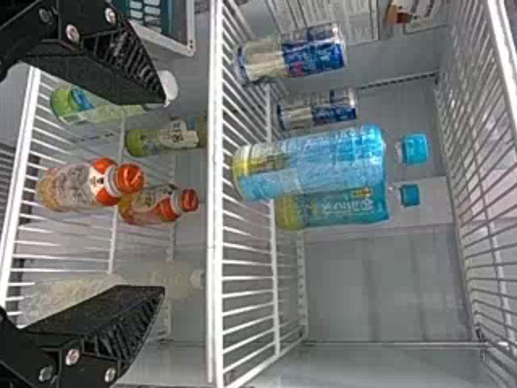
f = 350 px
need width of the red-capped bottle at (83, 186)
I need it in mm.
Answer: 56 millimetres
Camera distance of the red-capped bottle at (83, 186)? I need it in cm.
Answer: 44.0 centimetres
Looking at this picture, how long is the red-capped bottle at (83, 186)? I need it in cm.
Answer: 14.4 centimetres
